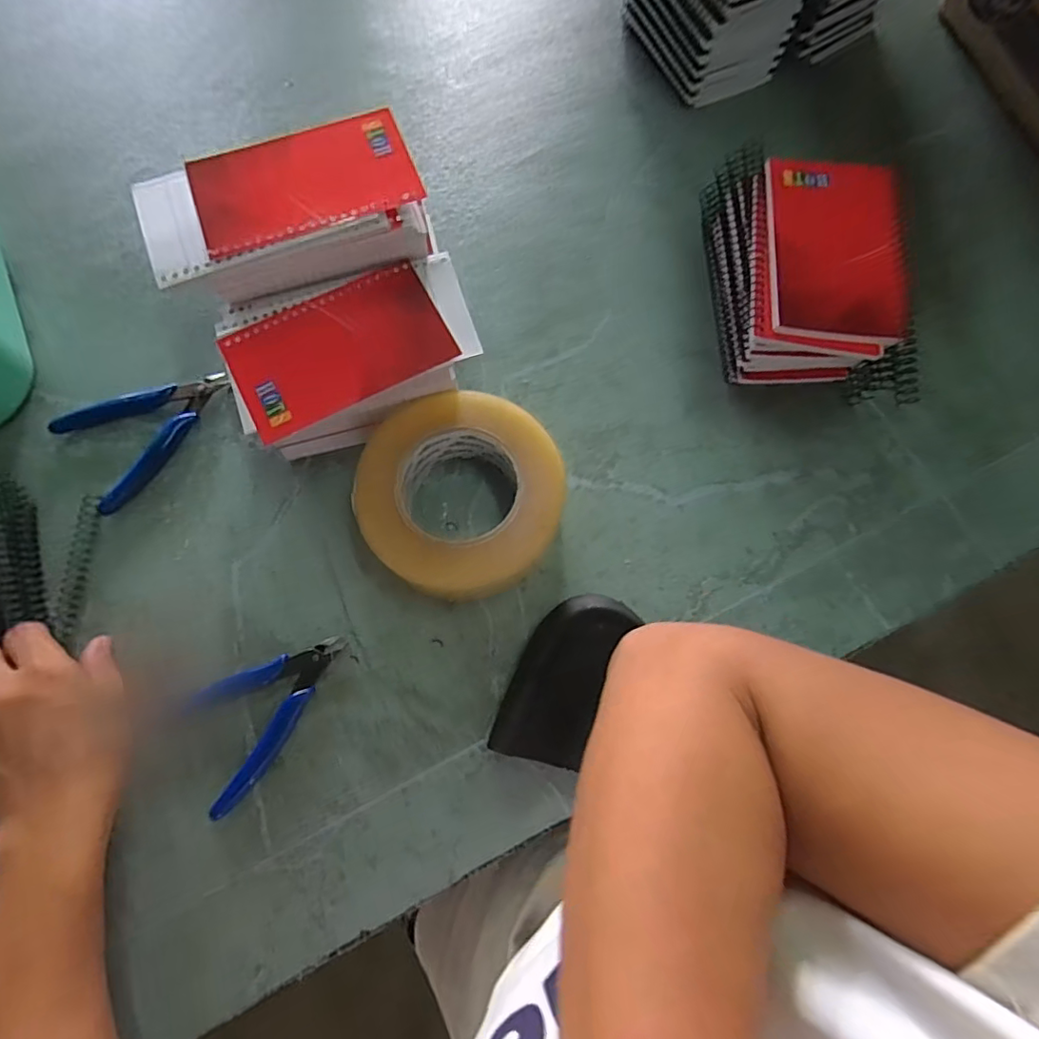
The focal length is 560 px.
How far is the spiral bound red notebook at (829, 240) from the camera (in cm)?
35.2
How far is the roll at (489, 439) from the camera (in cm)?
37.2
